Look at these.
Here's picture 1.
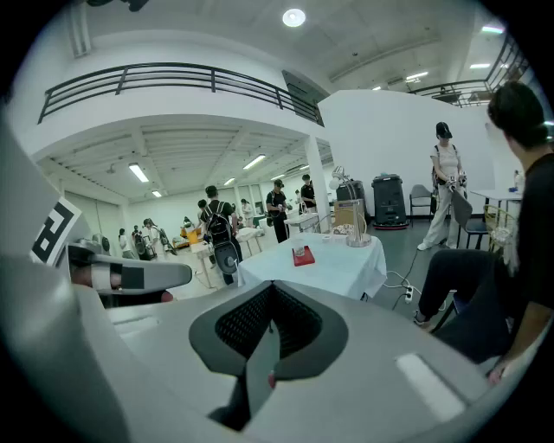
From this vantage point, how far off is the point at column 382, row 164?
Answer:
2.35 m
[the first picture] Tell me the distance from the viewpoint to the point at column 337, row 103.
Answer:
2.65 m
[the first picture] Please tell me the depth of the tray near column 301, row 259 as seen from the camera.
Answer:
0.65 m
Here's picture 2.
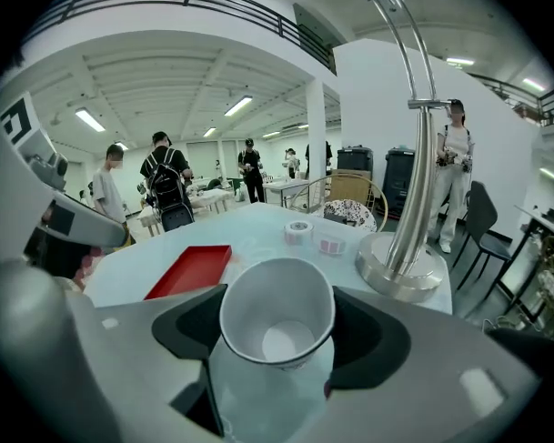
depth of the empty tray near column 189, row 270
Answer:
0.22 m
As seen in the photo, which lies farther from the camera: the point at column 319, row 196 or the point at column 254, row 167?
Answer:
the point at column 254, row 167
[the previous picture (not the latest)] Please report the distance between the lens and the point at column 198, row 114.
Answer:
1.31 m
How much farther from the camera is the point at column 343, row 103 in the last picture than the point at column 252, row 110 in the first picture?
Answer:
0.34 m
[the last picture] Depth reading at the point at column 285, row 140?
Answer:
5.53 m
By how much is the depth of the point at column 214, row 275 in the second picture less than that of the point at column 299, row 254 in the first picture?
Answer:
0.49 m
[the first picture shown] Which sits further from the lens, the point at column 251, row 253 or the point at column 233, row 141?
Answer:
the point at column 251, row 253
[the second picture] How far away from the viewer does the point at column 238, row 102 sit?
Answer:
2.40 m
